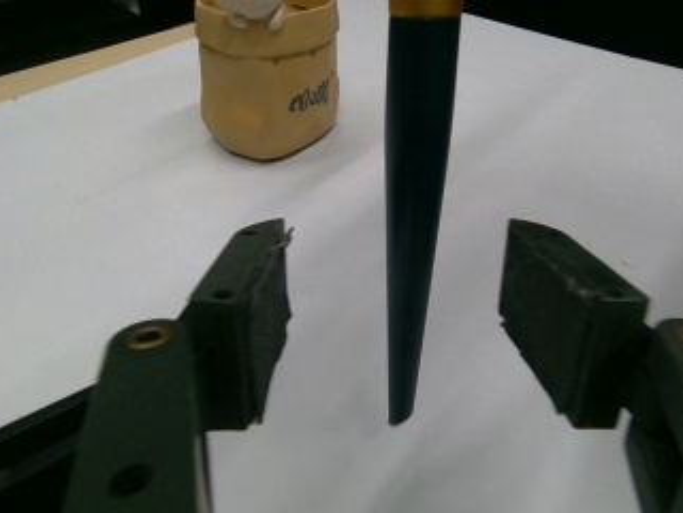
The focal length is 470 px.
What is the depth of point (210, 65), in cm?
24.3
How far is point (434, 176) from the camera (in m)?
0.081
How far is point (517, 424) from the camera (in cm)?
16.1
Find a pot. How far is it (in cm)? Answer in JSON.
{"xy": [267, 82], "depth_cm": 23.8}
